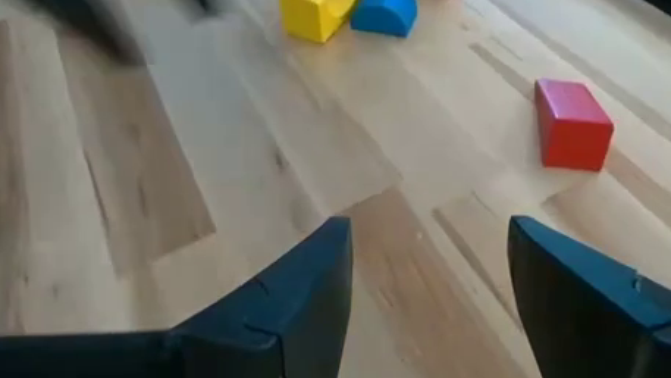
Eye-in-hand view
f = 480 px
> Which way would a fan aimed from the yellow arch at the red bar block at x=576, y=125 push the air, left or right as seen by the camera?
Right.
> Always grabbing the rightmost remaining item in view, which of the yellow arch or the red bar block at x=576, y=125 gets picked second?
The yellow arch.
